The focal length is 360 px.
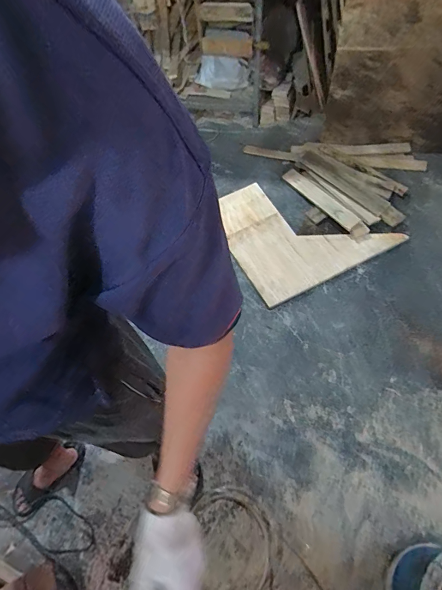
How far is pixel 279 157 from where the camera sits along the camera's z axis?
1734mm

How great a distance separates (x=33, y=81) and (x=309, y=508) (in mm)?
1230

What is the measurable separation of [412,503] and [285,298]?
754 mm

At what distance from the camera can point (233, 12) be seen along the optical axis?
1394 mm

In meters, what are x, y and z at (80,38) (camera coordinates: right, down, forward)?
(-0.049, -0.089, 0.125)

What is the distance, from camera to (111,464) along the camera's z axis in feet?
3.824

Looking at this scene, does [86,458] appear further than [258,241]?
No

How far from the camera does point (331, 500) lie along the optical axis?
108.4 cm

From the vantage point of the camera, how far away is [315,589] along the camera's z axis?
3.210 feet

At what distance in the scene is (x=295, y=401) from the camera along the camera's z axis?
47.90 inches

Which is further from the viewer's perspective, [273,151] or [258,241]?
[273,151]

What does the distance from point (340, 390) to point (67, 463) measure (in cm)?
89.4

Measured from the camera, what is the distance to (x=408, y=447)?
1124 millimetres

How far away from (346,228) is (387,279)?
0.864 feet

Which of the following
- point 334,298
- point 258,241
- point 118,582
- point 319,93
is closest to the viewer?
point 118,582

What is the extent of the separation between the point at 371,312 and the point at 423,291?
21.7 centimetres

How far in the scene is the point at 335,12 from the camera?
5.162 ft

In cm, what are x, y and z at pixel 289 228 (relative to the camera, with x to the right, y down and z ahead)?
(29.3, -28.2, 153.4)

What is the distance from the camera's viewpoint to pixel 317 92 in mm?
1751

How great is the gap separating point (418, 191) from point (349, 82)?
56.6cm

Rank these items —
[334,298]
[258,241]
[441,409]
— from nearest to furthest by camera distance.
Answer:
1. [441,409]
2. [334,298]
3. [258,241]

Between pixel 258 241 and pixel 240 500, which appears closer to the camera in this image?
pixel 240 500

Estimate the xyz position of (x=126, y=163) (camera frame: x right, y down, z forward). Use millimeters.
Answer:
(-39, -55, 150)
